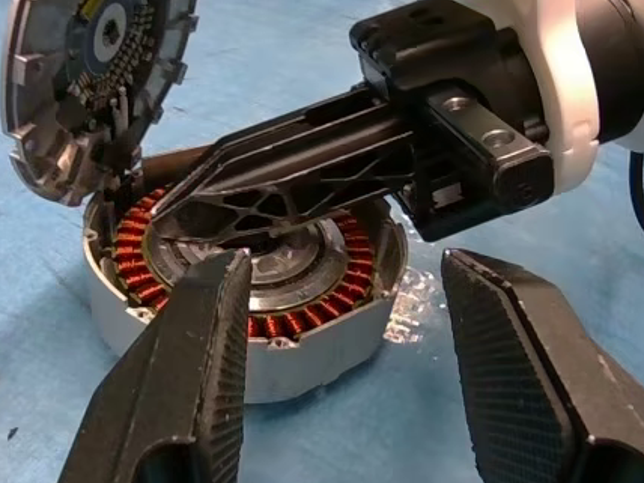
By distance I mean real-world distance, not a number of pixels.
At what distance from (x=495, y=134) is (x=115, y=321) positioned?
0.339 feet

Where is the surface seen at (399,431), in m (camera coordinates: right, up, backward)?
(0.021, -0.052, -0.165)

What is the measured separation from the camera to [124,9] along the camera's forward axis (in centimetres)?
15.3

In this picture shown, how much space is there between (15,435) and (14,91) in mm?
84

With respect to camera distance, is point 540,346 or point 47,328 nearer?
point 540,346

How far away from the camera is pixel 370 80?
0.16 metres

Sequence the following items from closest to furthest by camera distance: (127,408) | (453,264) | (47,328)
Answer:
(127,408)
(453,264)
(47,328)

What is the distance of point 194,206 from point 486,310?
0.303 ft

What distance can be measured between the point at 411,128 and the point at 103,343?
10.5 cm

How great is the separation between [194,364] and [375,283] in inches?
4.23

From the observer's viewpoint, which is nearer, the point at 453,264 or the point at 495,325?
the point at 495,325

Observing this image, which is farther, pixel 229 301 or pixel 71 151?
pixel 71 151

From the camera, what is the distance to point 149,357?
0.240 ft

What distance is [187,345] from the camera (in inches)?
2.93

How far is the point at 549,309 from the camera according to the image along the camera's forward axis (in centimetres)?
7.9

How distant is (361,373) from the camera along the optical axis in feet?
0.59

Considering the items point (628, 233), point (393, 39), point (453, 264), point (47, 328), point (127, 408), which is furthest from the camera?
point (628, 233)

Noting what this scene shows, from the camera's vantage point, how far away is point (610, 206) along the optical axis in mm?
292

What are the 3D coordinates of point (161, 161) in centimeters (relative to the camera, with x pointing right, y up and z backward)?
(-5.3, 2.6, -19.3)

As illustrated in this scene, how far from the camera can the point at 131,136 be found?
0.577 feet

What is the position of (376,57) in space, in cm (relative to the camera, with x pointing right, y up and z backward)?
(1.4, 4.6, -14.8)

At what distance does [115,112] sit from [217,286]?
101mm

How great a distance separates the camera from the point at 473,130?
0.13 m
